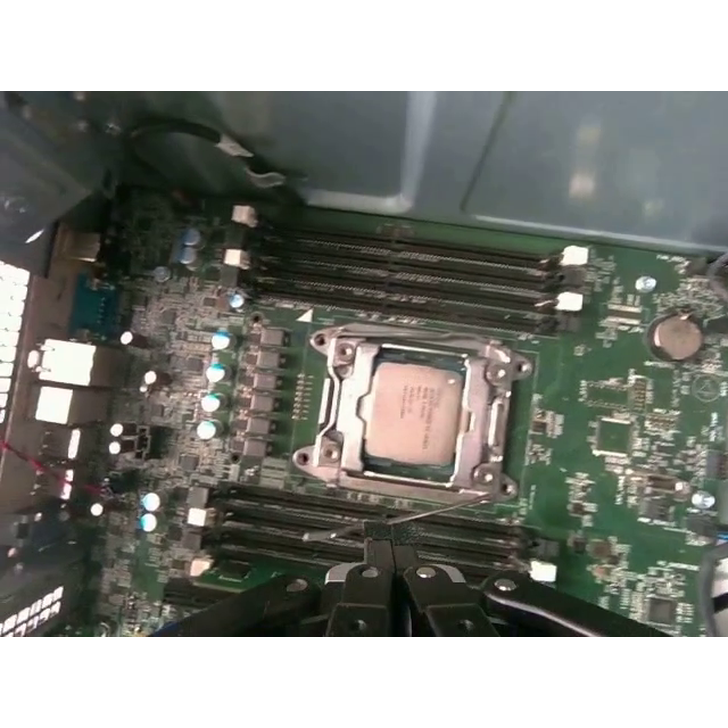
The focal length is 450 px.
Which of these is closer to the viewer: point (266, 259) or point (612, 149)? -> Point (612, 149) is closer to the camera.
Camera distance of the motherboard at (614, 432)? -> 20.7 centimeters.
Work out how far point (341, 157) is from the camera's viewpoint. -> Point (341, 157) sits about 18.1 centimeters away.
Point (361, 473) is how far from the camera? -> I'd say 20.8 centimeters.
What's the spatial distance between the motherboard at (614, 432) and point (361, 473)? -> Just about 11.9 centimeters.
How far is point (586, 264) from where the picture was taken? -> I'd say 21.3 centimeters.
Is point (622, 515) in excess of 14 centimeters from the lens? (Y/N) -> Y
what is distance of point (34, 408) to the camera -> About 18.9 centimeters from the camera.
